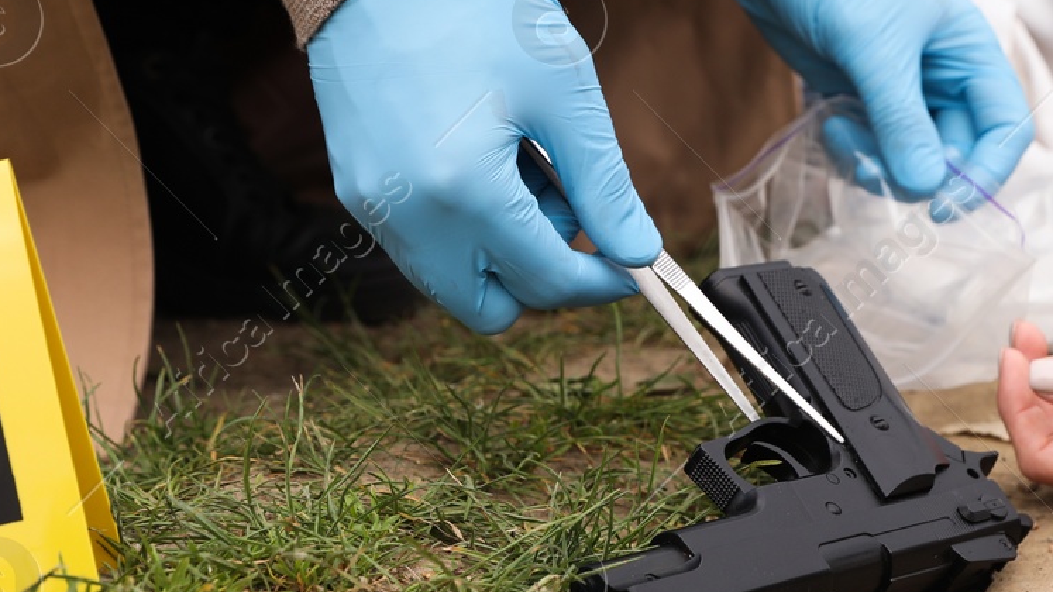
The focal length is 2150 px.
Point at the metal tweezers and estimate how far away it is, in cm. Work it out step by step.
Location: (682, 327)
Edge pixels: (522, 147), (840, 441)
Span in the image = sqrt((840 - 522)^2 + (441 - 147)^2) = 433 px
Real span ≈ 16.6 cm
Distance from the camera = focal length * real span / span in the image = 2150 * 16.6 / 433 = 82.4 cm
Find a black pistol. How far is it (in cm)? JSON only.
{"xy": [807, 501], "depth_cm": 76.4}
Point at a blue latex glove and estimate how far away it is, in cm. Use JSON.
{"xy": [468, 126], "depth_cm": 77.9}
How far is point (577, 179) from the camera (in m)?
0.815
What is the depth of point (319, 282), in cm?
108.7
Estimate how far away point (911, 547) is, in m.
0.756
